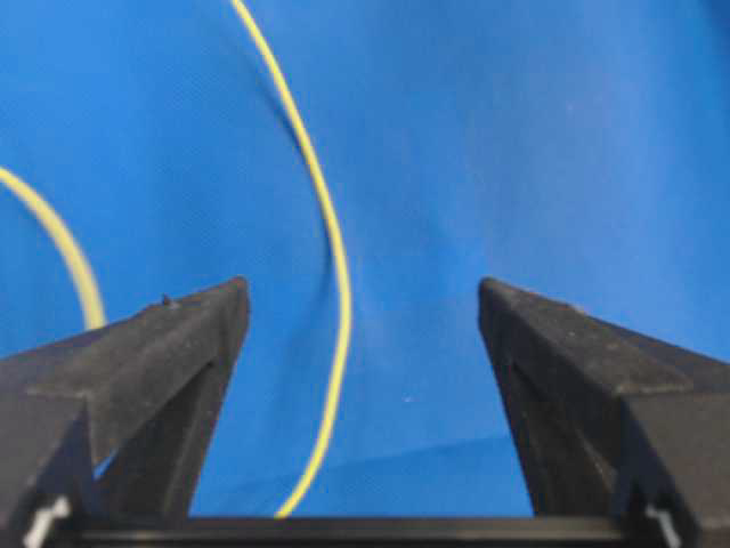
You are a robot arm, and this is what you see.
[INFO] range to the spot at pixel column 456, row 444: 9.9 in
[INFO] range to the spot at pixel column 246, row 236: 9.6 in
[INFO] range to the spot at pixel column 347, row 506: 9.6 in
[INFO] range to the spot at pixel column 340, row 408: 9.7 in
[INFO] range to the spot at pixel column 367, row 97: 10.0 in
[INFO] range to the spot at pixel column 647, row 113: 10.8 in
